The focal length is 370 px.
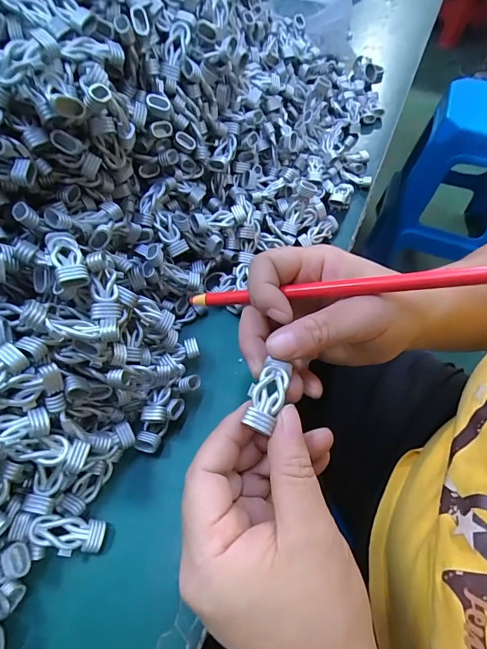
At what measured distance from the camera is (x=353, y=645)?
0.132 m

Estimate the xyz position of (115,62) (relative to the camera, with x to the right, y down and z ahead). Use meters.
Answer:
(-0.078, -0.160, 0.224)

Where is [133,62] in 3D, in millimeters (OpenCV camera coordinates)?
(-72, -171, 240)

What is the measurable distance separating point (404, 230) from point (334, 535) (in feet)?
3.546

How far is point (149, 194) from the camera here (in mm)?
268

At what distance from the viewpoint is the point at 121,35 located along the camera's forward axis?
0.736 feet

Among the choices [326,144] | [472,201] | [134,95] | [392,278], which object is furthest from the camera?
[472,201]

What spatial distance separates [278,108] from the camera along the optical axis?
1.080 feet

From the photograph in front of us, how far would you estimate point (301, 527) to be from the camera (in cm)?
14.5

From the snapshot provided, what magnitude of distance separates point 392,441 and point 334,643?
0.256 meters

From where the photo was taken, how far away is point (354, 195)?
369 millimetres

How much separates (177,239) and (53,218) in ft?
0.275

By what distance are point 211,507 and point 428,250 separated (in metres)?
1.186

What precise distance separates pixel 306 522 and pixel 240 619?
0.040 m

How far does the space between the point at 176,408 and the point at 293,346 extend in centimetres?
8.9

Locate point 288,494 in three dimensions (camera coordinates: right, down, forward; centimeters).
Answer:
(1.9, 7.0, 15.2)

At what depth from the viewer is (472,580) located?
0.150m

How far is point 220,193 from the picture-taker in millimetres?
309

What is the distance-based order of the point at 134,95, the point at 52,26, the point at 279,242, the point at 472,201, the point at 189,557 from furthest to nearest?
the point at 472,201
the point at 279,242
the point at 134,95
the point at 52,26
the point at 189,557

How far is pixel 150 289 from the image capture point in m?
0.265

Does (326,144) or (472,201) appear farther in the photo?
(472,201)

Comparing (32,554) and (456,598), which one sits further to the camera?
(32,554)

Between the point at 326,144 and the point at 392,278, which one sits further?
the point at 326,144
